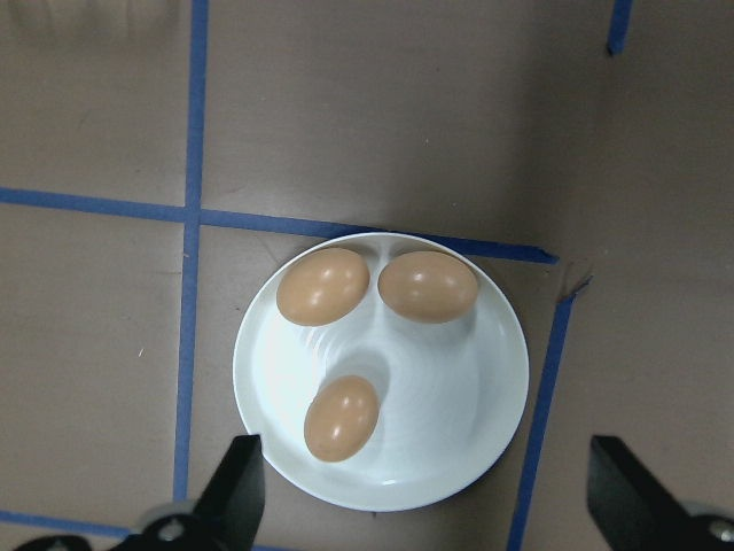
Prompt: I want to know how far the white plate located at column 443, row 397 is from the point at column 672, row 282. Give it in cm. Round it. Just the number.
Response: 16

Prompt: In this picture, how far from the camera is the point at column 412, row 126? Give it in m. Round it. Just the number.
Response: 0.32

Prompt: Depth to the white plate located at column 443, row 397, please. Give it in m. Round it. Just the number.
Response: 0.35

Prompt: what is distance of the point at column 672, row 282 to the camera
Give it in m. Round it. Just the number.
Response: 0.33

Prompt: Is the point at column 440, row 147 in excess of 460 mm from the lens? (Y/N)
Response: N

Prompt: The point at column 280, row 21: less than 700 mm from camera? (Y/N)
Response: Y

